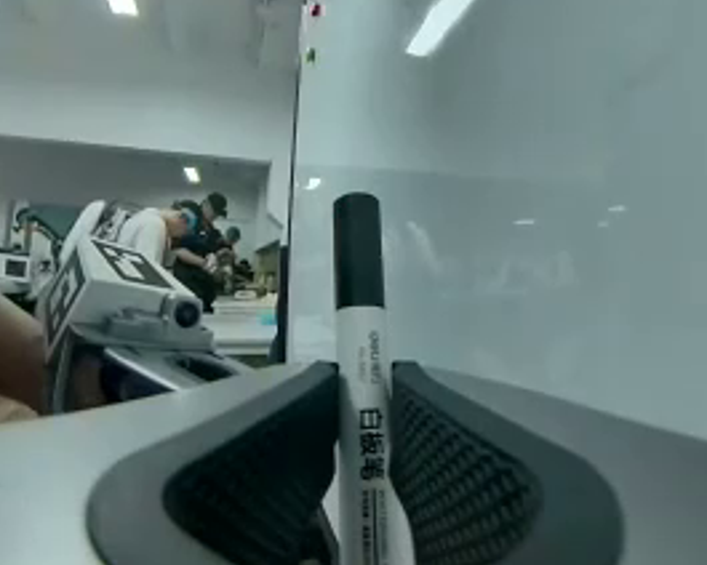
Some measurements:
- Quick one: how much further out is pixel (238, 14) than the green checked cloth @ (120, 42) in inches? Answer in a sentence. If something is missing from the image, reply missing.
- missing
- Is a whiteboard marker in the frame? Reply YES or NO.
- YES
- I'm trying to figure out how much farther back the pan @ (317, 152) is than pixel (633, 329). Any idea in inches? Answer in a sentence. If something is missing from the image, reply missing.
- missing
